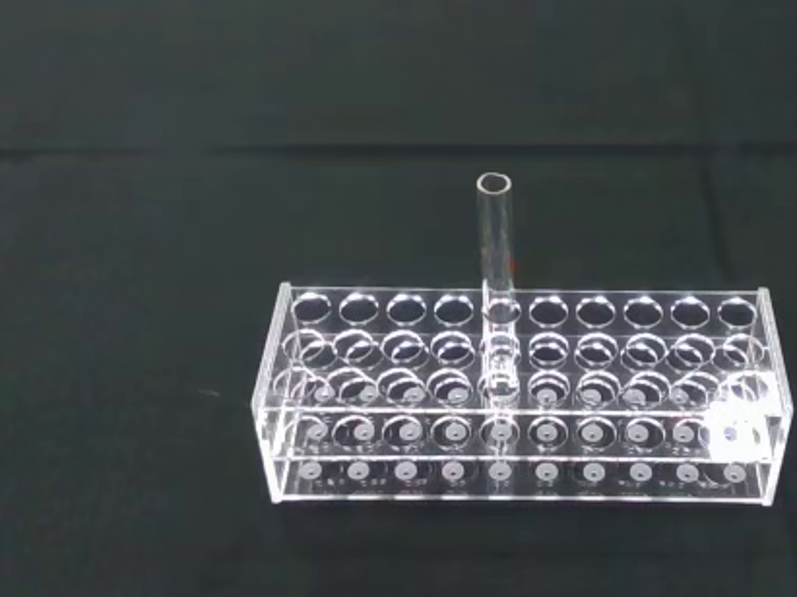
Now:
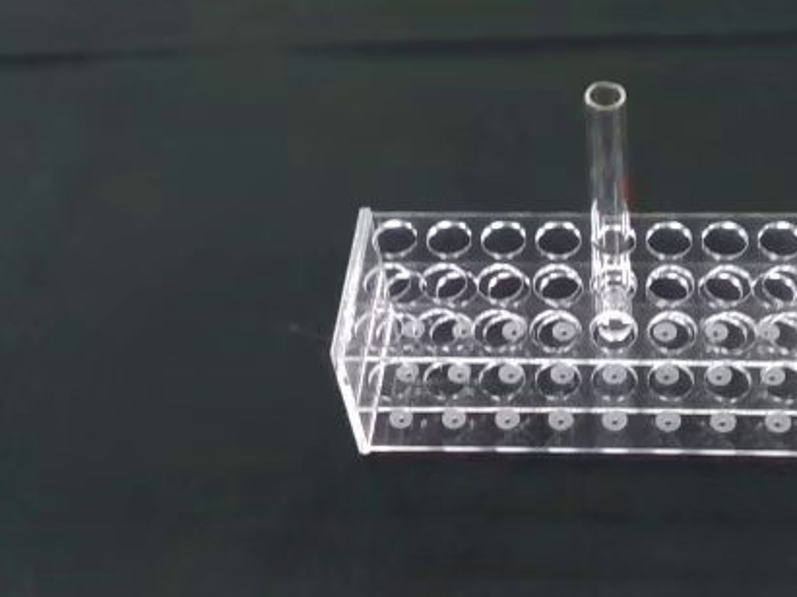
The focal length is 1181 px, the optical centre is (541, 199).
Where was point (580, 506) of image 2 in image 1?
[468, 546]
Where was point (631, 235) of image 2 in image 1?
[516, 307]
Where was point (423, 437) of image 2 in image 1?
[330, 487]
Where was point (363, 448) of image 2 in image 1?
[276, 497]
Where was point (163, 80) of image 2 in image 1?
[101, 175]
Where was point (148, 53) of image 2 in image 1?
[87, 151]
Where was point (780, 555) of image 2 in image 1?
[640, 585]
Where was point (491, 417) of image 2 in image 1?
[392, 468]
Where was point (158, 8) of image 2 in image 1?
[97, 112]
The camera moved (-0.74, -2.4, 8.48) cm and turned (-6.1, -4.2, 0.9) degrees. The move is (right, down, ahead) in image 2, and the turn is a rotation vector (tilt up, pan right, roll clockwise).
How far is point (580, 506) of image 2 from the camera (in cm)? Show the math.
Match in image 1: (468, 546)
Lens distortion: small
With the camera's turn undone = (468, 546) rotated by (6.1, 4.2, -0.9) degrees = (560, 413)
Parallax in y = 413 - 506 = -93 px
Pixels from centre = 413 - 199 = 214 px
Depth = (focal length × move down - pixels from centre × move ahead) / parallax = (1181 × (-2.4) - 214 × 8.48) / (-93) = (-2834.4 - 1814.72) / (-93) = -4649.12 / (-93) = 50.0 cm
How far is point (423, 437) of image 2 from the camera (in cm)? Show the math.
Match in image 1: (330, 487)
Lens distortion: small
With the camera's turn undone = (330, 487) rotated by (6.1, 4.2, -0.9) degrees = (425, 357)
Parallax in y = 357 - 437 = -80 px
Pixels from centre = 357 - 199 = 158 px
Depth = (focal length × move down - pixels from centre × move ahead) / parallax = (1181 × (-2.4) - 158 × 8.48) / (-80) = (-2834.4 - 1339.84) / (-80) = -4174.24 / (-80) = 52.2 cm
